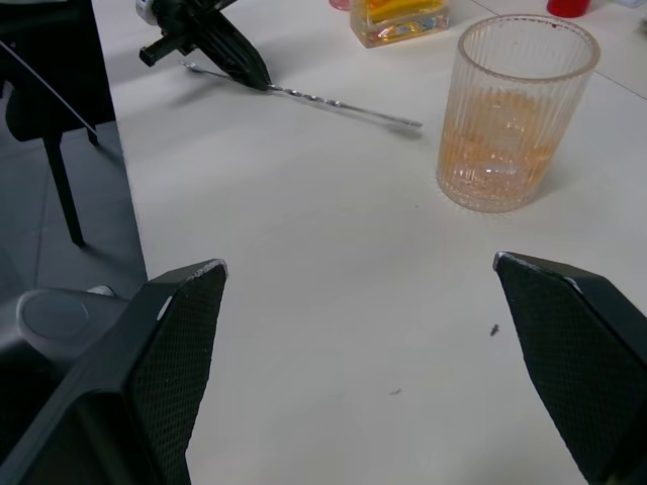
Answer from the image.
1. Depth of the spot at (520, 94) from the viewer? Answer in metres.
0.195 m
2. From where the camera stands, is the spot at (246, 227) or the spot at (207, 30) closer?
The spot at (246, 227)
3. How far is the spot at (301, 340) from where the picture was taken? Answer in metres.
0.209 m
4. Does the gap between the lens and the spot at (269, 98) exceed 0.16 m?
Yes
